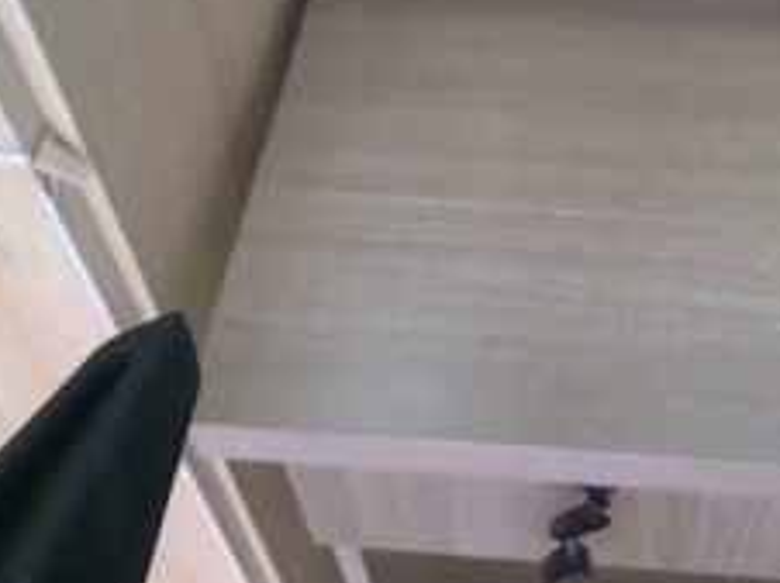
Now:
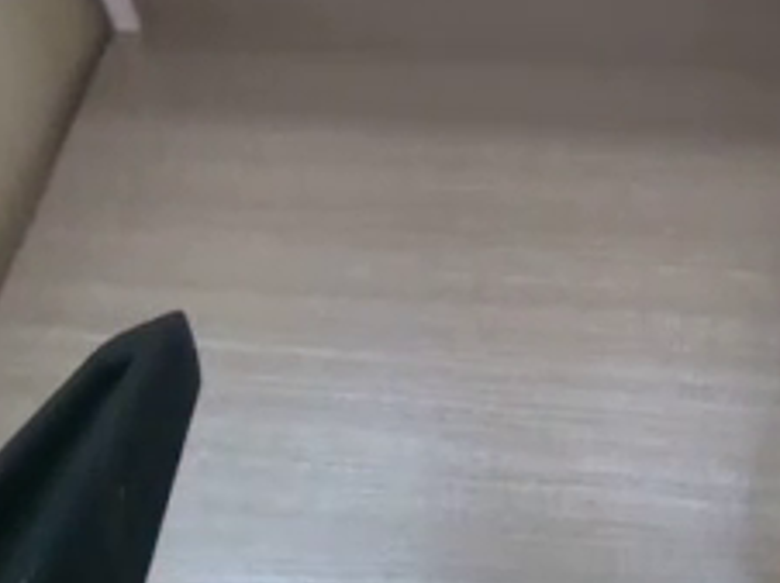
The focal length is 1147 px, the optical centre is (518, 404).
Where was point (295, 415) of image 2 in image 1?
[552, 264]
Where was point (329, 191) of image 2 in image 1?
[553, 75]
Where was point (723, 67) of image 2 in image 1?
out of view
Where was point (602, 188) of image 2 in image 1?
out of view
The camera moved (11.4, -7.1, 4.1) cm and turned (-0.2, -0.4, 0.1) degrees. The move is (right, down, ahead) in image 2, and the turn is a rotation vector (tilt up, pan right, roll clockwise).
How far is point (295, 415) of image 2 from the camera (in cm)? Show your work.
In image 1: (552, 264)
Lens distortion: small
With the camera's turn undone = (552, 264) rotated by (0.2, 0.4, -0.1) degrees = (560, 260)
Disparity in x = 560 − 295 = 265 px
Pixels from centre = 560 − 518 = 42 px
Depth = (focal length × move right − pixels from centre × move ahead) ÷ disparity = (1147 × 11.4 − 42 × 4.1) ÷ 265 = (13075.8 − 172.2) ÷ 265 = 12903.6 ÷ 265 = 48.7 cm
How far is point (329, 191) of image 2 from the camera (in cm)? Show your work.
In image 1: (553, 75)
Lens distortion: small
With the camera's turn undone = (553, 75) rotated by (0.2, 0.4, -0.1) degrees = (560, 71)
Disparity in x = 560 − 329 = 231 px
Pixels from centre = 560 − 518 = 42 px
Depth = (focal length × move right − pixels from centre × move ahead) ÷ disparity = (1147 × 11.4 − 42 × 4.1) ÷ 231 = (13075.8 − 172.2) ÷ 231 = 12903.6 ÷ 231 = 55.9 cm
